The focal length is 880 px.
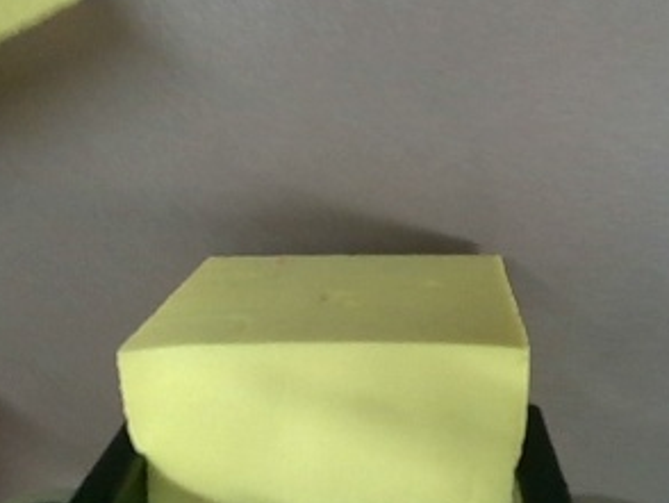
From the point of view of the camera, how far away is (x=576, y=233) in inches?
7.56

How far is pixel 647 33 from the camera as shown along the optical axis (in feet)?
0.597

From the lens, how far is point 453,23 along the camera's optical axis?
0.606 ft

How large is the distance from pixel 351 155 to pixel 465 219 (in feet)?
0.094

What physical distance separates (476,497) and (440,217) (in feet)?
0.245

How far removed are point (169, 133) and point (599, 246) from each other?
0.320 ft

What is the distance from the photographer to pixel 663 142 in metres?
0.187

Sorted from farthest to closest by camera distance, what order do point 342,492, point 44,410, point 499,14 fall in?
point 44,410
point 499,14
point 342,492

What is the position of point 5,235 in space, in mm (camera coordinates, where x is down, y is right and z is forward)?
(-4, -73, 202)

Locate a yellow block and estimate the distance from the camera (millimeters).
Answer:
(328,442), 134 millimeters

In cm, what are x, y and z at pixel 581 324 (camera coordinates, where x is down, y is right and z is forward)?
(1.6, 5.5, 19.6)

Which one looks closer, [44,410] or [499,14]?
[499,14]

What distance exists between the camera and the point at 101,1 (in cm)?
19.0

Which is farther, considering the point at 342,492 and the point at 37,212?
the point at 37,212

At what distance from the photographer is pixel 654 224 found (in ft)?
0.624

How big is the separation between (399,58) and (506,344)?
0.081 meters

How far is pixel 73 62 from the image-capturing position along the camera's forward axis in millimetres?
193

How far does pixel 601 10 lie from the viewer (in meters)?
0.182
